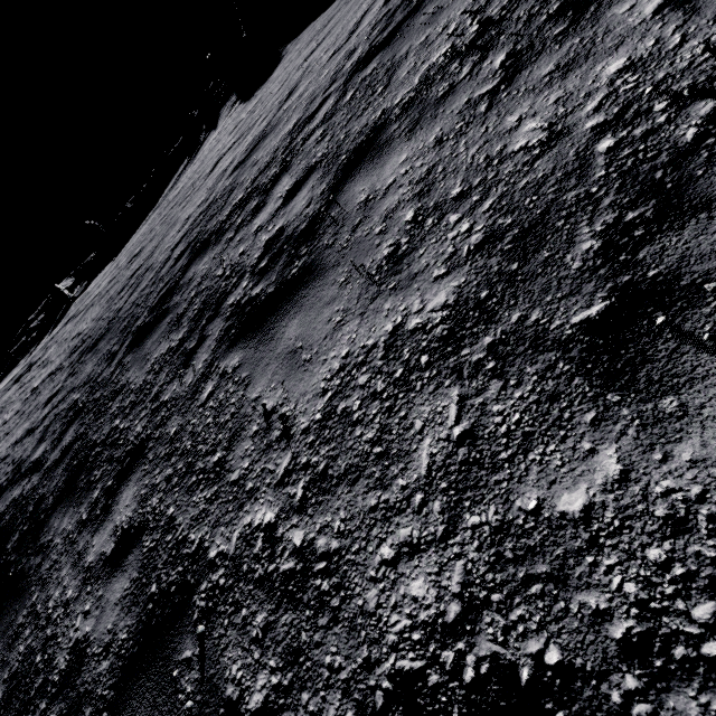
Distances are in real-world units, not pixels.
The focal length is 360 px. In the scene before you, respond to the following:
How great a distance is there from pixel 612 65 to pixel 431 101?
5.03ft

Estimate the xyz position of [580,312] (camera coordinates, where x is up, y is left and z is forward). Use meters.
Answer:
(0.17, -0.83, 1.34)

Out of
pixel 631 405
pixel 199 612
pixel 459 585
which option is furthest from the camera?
pixel 199 612

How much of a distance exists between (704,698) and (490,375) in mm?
990

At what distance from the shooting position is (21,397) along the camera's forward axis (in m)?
14.0

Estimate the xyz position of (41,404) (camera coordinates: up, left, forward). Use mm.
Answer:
(-1344, 9152, 10367)

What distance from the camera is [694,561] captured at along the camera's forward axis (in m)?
0.88

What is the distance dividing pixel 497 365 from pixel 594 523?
64 cm

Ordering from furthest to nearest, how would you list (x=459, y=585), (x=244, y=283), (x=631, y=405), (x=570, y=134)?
1. (x=244, y=283)
2. (x=570, y=134)
3. (x=459, y=585)
4. (x=631, y=405)

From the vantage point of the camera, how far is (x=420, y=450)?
1544mm

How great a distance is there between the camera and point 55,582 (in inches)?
155

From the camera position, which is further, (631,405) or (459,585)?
(459,585)

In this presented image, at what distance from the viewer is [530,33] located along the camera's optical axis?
8.00ft

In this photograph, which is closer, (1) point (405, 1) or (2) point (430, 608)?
(2) point (430, 608)

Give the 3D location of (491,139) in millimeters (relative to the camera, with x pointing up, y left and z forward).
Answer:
(1341, -820, 2195)

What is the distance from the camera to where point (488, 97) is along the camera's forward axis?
7.97 ft

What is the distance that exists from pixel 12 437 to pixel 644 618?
48.7 ft

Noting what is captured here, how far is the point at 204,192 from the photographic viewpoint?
941cm

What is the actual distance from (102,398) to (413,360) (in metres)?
6.44

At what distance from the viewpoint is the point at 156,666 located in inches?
84.7

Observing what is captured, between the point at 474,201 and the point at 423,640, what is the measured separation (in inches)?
81.4

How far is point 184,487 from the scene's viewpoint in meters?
2.86

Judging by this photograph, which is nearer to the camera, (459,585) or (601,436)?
(601,436)
